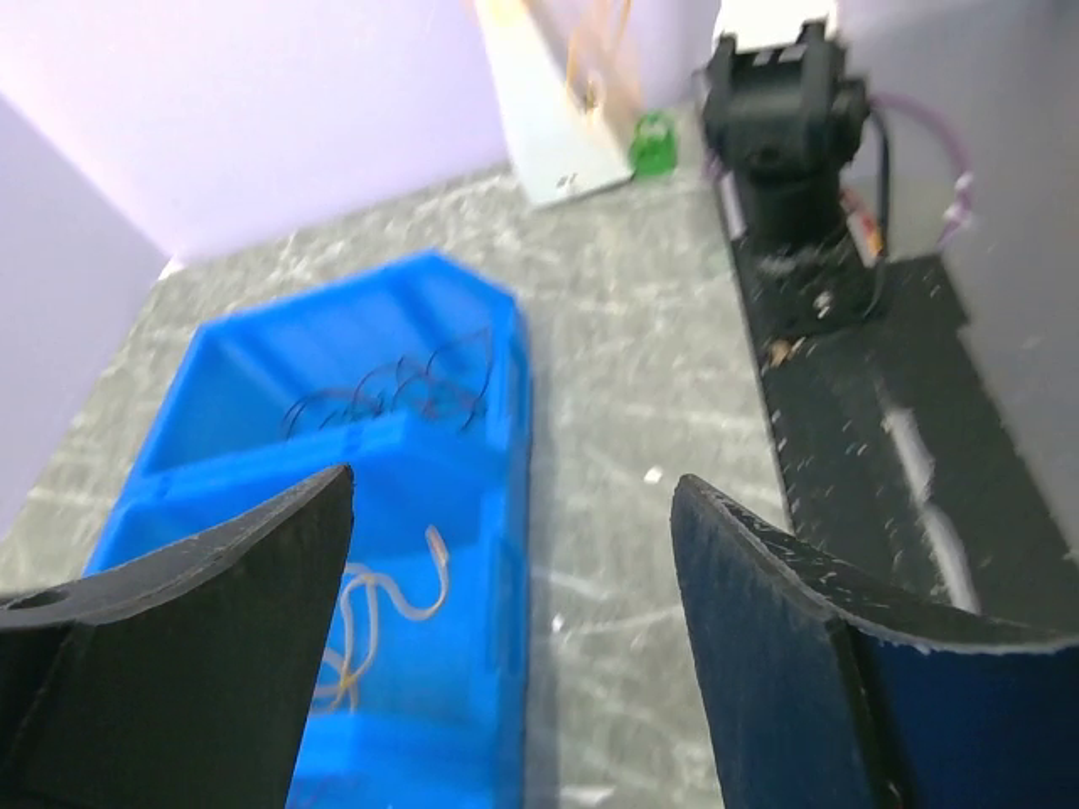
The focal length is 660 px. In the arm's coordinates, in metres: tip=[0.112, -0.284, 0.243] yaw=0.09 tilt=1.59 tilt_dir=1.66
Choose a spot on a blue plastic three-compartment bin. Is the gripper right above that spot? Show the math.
Blue plastic three-compartment bin: at (388, 371)
Where the gripper would land: (701, 741)
Error right in the picture ≈ -0.200 m
Error up in the picture ≈ 0.275 m
Picture right, in the arm's axes = (cos(yaw), sin(yaw)) = (cos(0.09), sin(0.09)) = (0.996, 0.090)
Picture up, in the arm's axes = (-sin(yaw), cos(yaw)) = (-0.090, 0.996)
Move = error right × picture right + error up × picture up = -0.200 × (0.996, 0.090) + 0.275 × (-0.090, 0.996) = (-0.224, 0.256) m
Goal = tip + move = (0.112, -0.284) + (-0.224, 0.256) = (-0.112, -0.028) m
Length of the move = √((-0.224)² + 0.256²) = 0.340 m
Lined up (within 0.02 m)? 0.340 ≥ 0.02, so no
